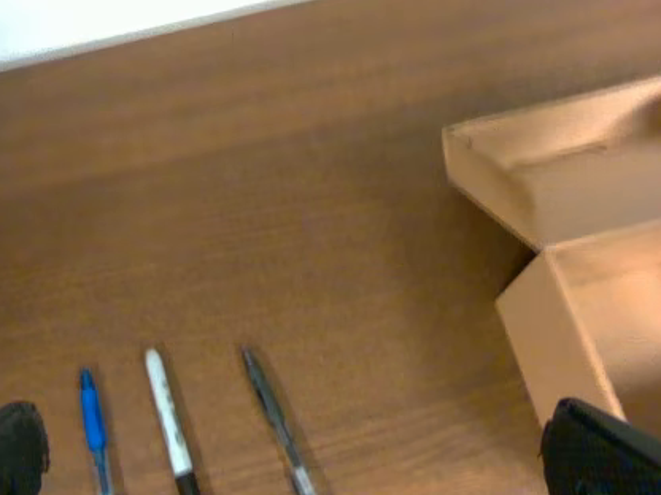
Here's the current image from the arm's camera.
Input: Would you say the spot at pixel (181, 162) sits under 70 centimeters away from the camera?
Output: yes
